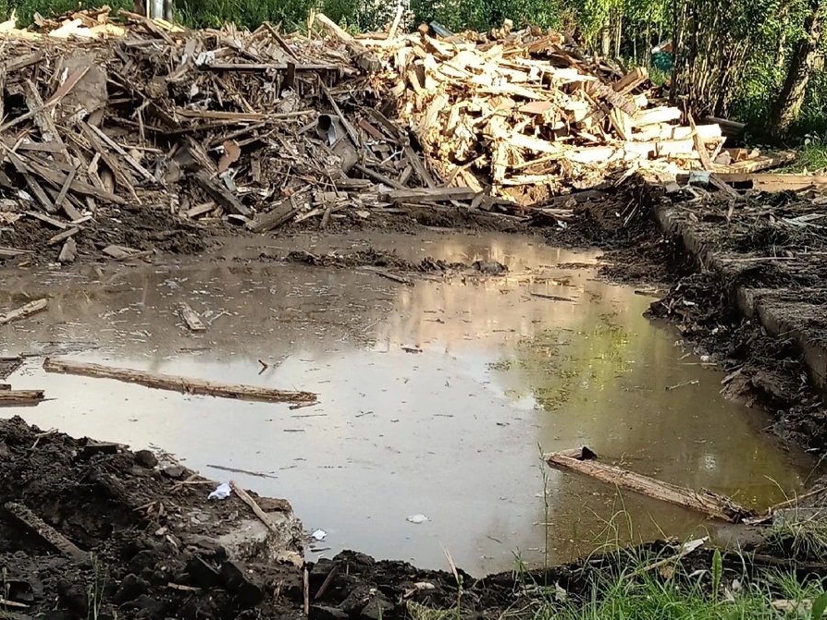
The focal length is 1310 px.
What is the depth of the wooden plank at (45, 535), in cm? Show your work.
Endpoints: (7, 503), (90, 564)
True span ~ 43.3 cm
Apparent span = sqrt((90 - 7)**2 + (564 - 503)**2) = 103 px
Distance from the camera = focal length * true span / apparent span = 1310 * 43.3 / 103 = 550.7 cm
